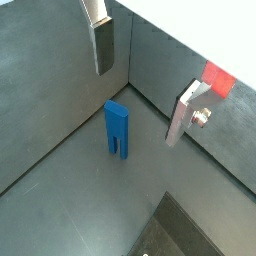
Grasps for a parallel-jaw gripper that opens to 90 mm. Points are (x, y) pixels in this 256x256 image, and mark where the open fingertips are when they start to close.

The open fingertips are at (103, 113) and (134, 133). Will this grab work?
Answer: Yes

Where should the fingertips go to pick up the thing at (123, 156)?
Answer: [[99, 110], [135, 141]]

